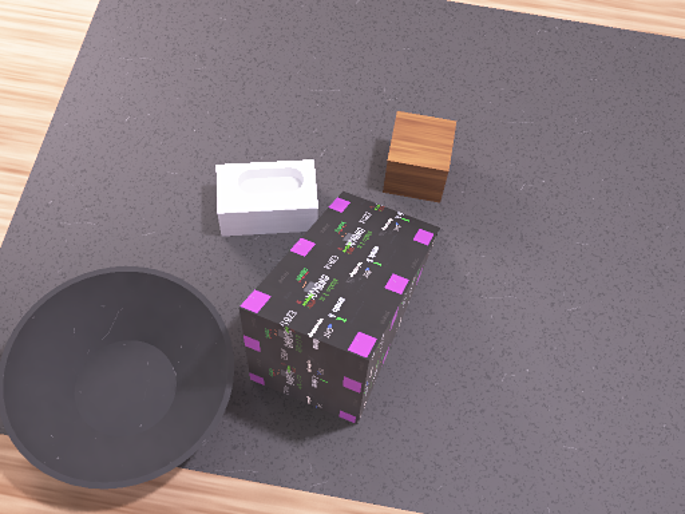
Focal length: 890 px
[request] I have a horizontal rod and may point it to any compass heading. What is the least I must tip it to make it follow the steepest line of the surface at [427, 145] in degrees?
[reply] 0
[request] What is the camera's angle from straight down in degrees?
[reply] 27
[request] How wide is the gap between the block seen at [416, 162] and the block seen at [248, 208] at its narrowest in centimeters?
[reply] 5.1
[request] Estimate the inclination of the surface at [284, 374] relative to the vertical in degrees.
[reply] 0
